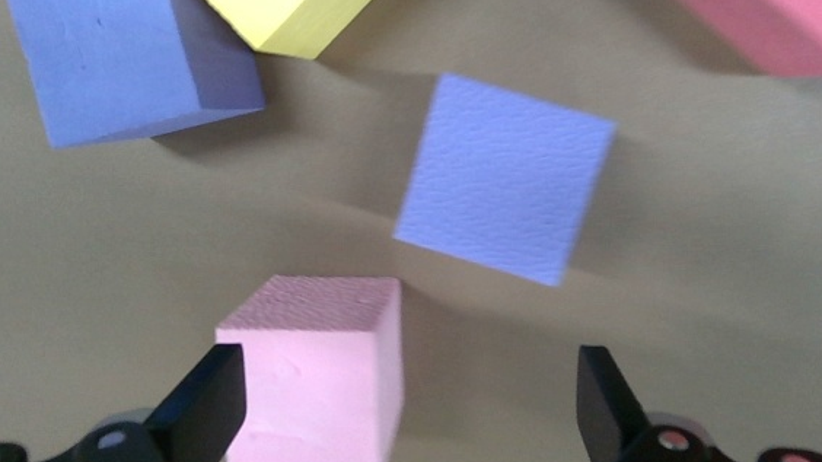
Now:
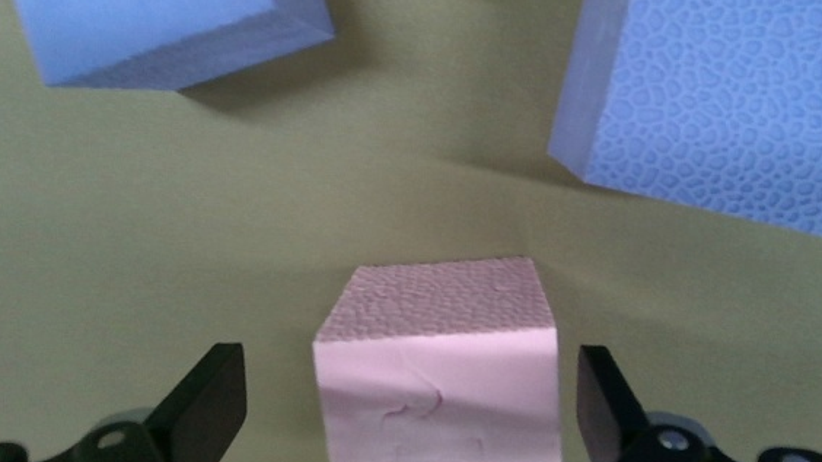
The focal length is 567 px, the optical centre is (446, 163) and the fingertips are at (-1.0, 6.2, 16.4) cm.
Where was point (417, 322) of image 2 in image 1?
[290, 321]
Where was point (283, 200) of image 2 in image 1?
[223, 222]
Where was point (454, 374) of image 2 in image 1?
[307, 357]
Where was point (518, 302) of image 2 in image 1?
[364, 312]
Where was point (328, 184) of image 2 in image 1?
[256, 213]
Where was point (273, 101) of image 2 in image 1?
[219, 150]
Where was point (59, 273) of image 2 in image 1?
[57, 263]
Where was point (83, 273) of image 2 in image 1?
[75, 264]
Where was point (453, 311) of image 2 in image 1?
[318, 314]
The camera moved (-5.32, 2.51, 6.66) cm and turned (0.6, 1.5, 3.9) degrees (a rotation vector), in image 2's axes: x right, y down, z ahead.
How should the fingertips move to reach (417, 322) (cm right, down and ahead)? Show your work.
Match in image 1: (290, 321)
Lens distortion: small
Corrected for the turn = (290, 321) rotated by (-0.6, -1.5, -3.9) degrees = (285, 339)
Parallax in x = 285 - 417 = -132 px
Pixels from centre = 285 - 446 = -161 px
Depth = (focal length * move right - pixels from centre * move ahead) / parallax = (567 * (-5.32) - (-161) * 6.66) / (-132) = (-3016.44 - (-1072.26)) / (-132) = -1944.18 / (-132) = 14.7 cm
Right of the camera = (x - centre x) * depth / focal length = (417 - 446) * 14.7 / 567 = -0.8 cm
Down from the camera = (y - centre y) * depth / focal length = (322 - 163) * 14.7 / 567 = 4.1 cm
Offset = (right, down, depth) - fingertips = (-0.8, 4.1, 14.7) - (-1.0, 6.2, 16.4) = (0.2, -2.1, -1.7) cm
Would closing now pinch that exact spot? no
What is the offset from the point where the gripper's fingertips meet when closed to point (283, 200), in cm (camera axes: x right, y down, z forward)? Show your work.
Match in image 1: (223, 222)
Lens distortion: small
Corrected for the turn = (223, 222) rotated by (-0.6, -1.5, -3.9) degrees = (210, 244)
Parallax in x = 210 - 283 = -73 px
Pixels from centre = 210 - 446 = -236 px
Depth = (focal length * move right - pixels from centre * move ahead) / parallax = (567 * (-5.32) - (-236) * 6.66) / (-73) = (-3016.44 - (-1571.76)) / (-73) = -1444.68 / (-73) = 19.8 cm
Right of the camera = (x - centre x) * depth / focal length = (283 - 446) * 19.8 / 567 = -5.7 cm
Down from the camera = (y - centre y) * depth / focal length = (200 - 163) * 19.8 / 567 = 1.3 cm
Offset = (right, down, depth) - fingertips = (-5.7, 1.3, 19.8) - (-1.0, 6.2, 16.4) = (-4.7, -4.9, 3.4) cm
Would closing now pinch that exact spot? no
